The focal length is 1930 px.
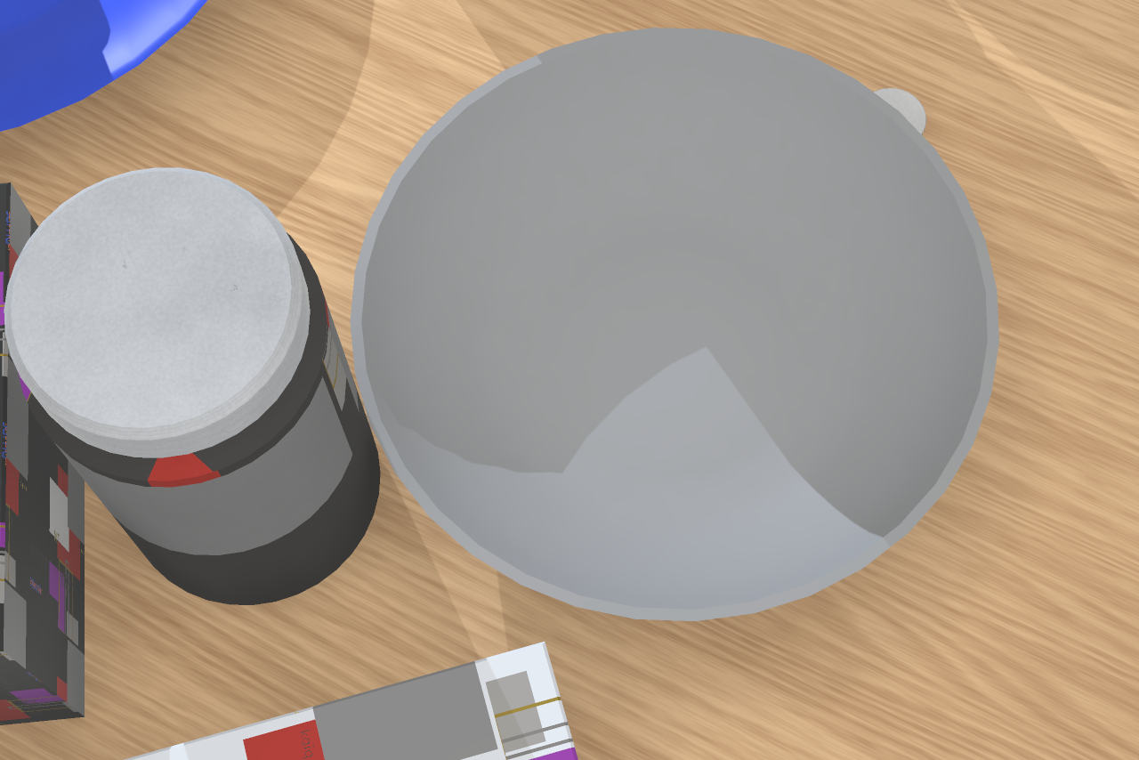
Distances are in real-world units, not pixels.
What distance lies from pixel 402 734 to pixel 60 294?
5.30 inches

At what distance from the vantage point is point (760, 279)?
540 mm

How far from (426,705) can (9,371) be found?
0.128 metres

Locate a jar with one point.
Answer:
(196, 382)

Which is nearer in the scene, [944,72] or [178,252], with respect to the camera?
[178,252]

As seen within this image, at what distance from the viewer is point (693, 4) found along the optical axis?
1.899 ft

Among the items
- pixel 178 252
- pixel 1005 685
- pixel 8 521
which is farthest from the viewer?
pixel 1005 685

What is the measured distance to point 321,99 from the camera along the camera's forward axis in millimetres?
570

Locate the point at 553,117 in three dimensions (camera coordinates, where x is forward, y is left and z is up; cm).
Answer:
(54.0, 0.4, 7.4)

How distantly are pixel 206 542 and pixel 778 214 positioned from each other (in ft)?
0.623

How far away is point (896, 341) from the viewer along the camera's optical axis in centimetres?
52.2

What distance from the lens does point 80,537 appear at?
0.516 meters

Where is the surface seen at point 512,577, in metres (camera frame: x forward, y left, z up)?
(0.477, 0.014, -0.049)

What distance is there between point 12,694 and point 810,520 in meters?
0.206

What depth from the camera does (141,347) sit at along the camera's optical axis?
1.322 feet

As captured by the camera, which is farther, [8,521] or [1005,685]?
[1005,685]

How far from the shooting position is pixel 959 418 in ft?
1.618

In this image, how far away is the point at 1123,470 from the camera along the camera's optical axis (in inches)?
20.51
